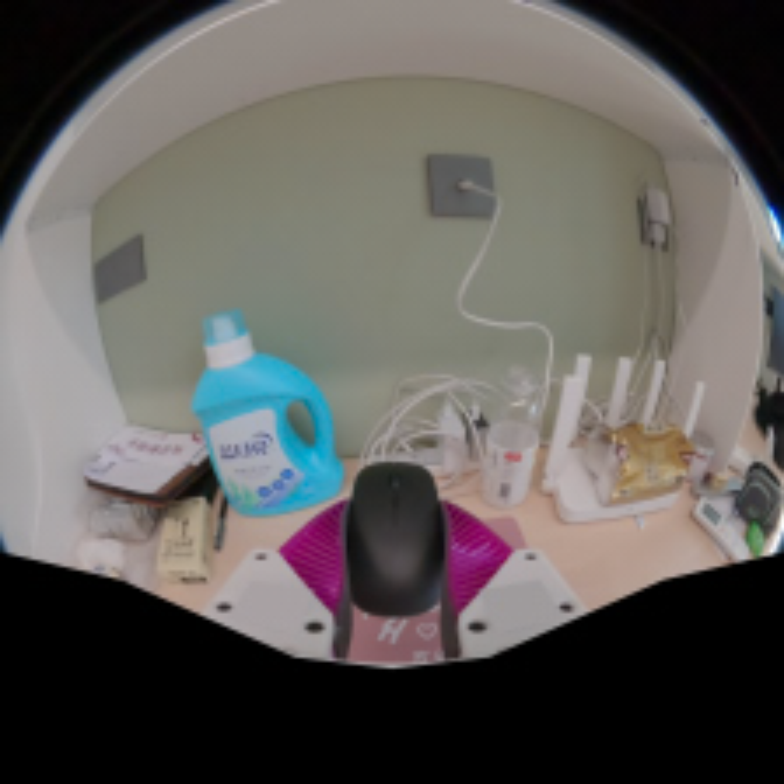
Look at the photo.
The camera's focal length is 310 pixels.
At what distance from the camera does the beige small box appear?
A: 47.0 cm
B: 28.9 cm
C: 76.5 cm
B
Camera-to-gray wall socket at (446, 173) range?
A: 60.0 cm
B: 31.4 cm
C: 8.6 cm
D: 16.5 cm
B
